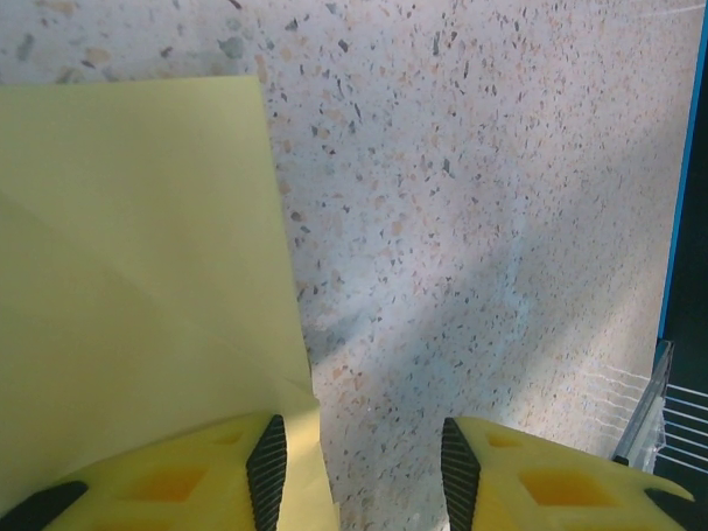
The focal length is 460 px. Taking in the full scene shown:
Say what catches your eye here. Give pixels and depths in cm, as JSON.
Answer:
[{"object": "sheet", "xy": [125, 284], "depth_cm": 7.0}]

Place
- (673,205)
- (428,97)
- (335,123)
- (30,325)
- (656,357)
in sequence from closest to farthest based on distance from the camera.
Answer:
(30,325)
(335,123)
(428,97)
(673,205)
(656,357)

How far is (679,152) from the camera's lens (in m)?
0.40

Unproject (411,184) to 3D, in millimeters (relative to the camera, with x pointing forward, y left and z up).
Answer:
(121, -15, 21)

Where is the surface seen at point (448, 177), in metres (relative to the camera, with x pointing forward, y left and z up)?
(0.134, -0.028, 0.026)

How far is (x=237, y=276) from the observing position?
86mm

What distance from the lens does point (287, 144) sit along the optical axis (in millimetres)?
90

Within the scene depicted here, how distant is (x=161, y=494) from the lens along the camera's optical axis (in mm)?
67

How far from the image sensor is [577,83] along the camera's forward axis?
0.20 meters

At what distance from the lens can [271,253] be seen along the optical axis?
0.09m

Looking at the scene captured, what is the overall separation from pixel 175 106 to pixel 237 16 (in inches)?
0.80

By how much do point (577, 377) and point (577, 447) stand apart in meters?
0.06

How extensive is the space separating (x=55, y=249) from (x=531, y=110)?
0.16 metres

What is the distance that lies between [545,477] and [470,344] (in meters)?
0.10

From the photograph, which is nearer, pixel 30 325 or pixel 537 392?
pixel 30 325

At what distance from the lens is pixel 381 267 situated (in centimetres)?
11.8

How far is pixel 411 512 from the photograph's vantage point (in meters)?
0.15

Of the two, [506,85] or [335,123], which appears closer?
[335,123]
